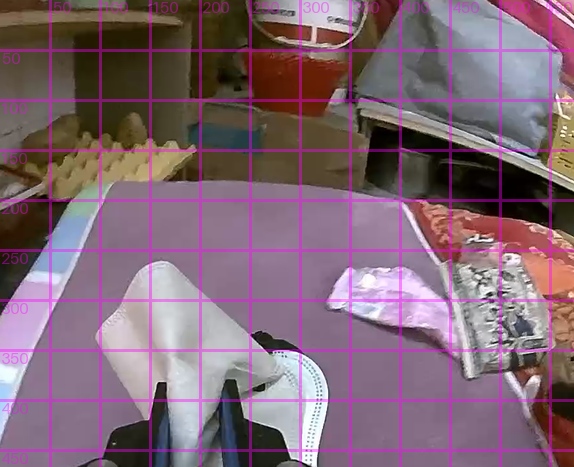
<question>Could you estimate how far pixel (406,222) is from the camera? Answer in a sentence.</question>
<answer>In camera coordinates, pixel (406,222) has a depth of 17.5 inches.</answer>
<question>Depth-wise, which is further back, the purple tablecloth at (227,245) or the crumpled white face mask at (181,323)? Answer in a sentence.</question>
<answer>In this photo, of the purple tablecloth at (227,245) and the crumpled white face mask at (181,323), the more distant one is the purple tablecloth.</answer>
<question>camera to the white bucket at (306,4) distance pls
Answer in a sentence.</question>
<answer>The camera sees the white bucket at (306,4) at a depth of 34.3 inches.</answer>
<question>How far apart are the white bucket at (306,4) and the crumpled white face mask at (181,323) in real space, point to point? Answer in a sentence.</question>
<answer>The direct distance between the white bucket at (306,4) and the crumpled white face mask at (181,323) works out to 37.8 inches.</answer>
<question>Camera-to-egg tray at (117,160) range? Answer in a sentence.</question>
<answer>Along the camera's viewing axis, the egg tray at (117,160) is 26.4 inches out.</answer>
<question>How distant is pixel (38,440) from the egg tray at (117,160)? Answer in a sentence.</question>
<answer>Measured in 3D, the distance from the egg tray at (117,160) to pixel (38,440) is 23.5 inches.</answer>
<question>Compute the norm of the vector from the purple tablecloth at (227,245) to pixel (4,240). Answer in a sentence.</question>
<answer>Measured point to point, the purple tablecloth at (227,245) and pixel (4,240) are 10.8 inches apart.</answer>
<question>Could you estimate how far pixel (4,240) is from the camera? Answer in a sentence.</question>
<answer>Pixel (4,240) sits 15.1 inches from the camera.</answer>
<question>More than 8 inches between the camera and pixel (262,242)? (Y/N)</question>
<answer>Y</answer>
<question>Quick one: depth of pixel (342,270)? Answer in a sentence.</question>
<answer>The range from the camera to pixel (342,270) is 13.4 inches.</answer>
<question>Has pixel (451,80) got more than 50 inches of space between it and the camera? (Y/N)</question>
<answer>N</answer>
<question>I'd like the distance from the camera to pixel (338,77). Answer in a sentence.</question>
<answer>Along the camera's viewing axis, pixel (338,77) is 31.8 inches out.</answer>
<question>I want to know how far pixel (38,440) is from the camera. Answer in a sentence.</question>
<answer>The z-distance from the camera to pixel (38,440) is 5.9 inches.</answer>
